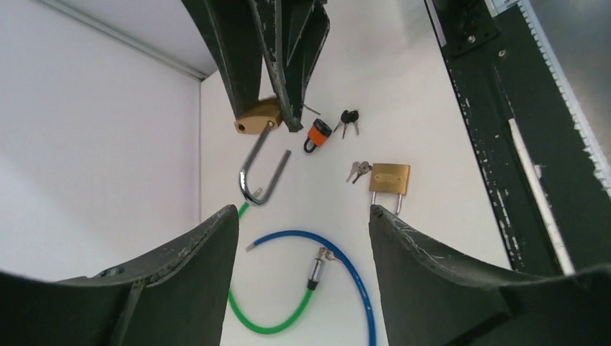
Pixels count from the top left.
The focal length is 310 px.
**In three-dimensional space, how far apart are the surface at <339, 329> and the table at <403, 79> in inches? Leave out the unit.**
18.3

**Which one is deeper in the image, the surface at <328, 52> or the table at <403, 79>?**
surface at <328, 52>

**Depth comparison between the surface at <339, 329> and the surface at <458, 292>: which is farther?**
surface at <339, 329>

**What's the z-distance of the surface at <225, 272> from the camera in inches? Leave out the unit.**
4.8

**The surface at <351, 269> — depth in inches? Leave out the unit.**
21.7

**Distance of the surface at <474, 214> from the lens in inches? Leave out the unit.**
17.8

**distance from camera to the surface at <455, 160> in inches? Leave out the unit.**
19.0

